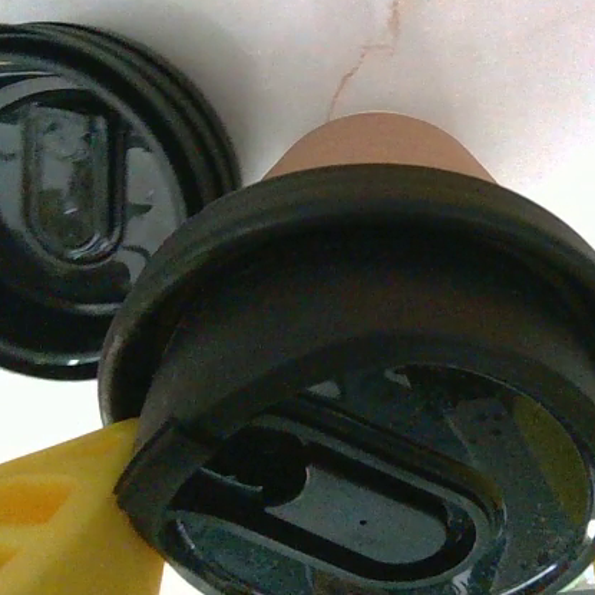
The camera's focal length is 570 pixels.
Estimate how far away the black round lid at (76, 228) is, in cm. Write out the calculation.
True span: about 8.9 cm
Edges: (76, 27), (76, 379)
Span in pixels = 379 - 27 = 352 px
Depth = focal length * true span / span in pixels = 570 * 8.9 / 352 = 14.4 cm
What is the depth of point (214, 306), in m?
0.074
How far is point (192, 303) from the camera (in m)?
0.078
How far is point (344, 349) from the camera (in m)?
0.061
